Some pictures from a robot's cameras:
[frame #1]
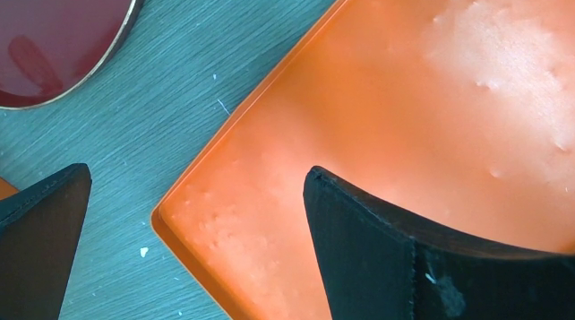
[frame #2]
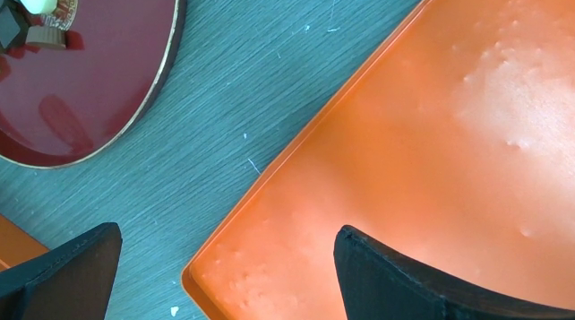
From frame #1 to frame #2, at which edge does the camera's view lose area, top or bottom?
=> bottom
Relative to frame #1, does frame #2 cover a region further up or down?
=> up
